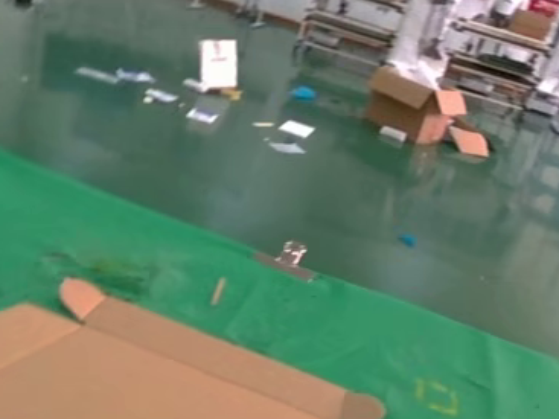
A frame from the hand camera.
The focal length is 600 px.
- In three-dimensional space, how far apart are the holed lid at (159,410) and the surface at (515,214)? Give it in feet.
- 11.3 ft
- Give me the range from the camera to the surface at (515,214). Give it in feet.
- 11.5 ft
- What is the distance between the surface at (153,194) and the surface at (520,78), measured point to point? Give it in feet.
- 15.6 ft
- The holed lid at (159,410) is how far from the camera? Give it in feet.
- 1.4 ft
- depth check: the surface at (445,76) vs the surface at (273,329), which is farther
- the surface at (445,76)
